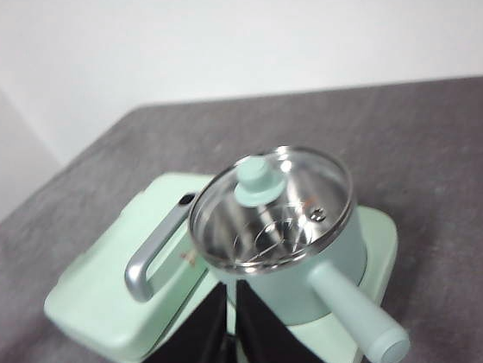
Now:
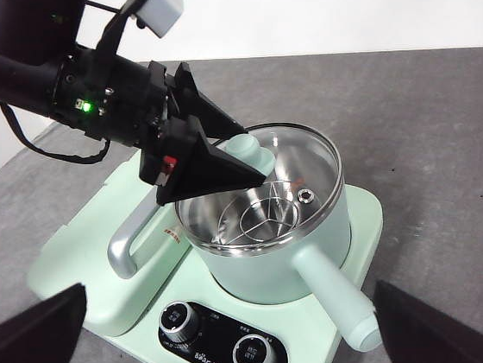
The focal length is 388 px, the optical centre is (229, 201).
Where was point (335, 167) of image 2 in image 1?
[346, 187]
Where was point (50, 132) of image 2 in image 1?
[67, 171]
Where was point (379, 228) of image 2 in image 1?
[395, 247]
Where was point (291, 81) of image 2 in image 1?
[300, 114]
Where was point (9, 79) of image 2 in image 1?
moved
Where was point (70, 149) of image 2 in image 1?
[86, 185]
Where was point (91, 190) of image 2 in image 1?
[107, 223]
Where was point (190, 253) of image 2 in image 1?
[205, 277]
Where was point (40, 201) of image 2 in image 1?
[57, 236]
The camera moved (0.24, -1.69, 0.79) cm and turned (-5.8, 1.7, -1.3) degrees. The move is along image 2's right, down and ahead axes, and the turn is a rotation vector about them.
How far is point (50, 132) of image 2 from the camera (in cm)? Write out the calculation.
In image 1: (67, 171)
Lens distortion: small
Without the rotation = (67, 171) rotated by (5.8, -1.7, 1.3) degrees = (52, 126)
Disparity in y = 126 − 132 = -6 px, too small to triangulate
Depth ≈ 92.4 cm
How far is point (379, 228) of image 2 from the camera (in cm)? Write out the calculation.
In image 1: (395, 247)
Lens distortion: small
Without the rotation = (395, 247) rotated by (5.8, -1.7, 1.3) degrees = (380, 211)
Disparity in y = 211 − 228 = -17 px
Pixels from centre = 211 − 201 = 10 px
Depth = (focal length × move down − pixels from centre × move ahead) / disparity = (388 × (-1.69) − 10 × 0.79) / (-17) = (-655.72 − 7.9) / (-17) = -663.62 / (-17) = 39.0 cm
